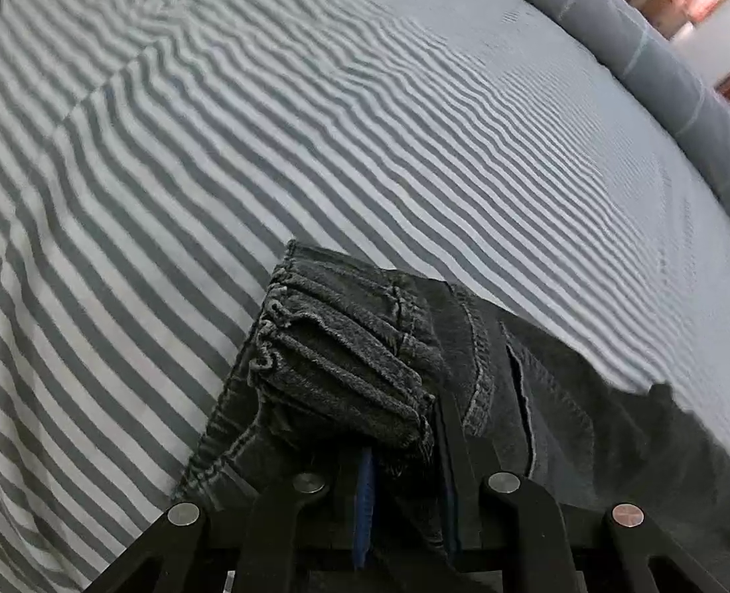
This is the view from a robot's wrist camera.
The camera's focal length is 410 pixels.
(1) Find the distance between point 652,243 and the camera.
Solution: about 41.8 centimetres
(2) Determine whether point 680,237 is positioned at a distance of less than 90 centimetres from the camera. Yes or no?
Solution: yes
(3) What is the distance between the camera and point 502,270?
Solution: about 28.2 centimetres
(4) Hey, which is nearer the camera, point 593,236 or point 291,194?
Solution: point 291,194
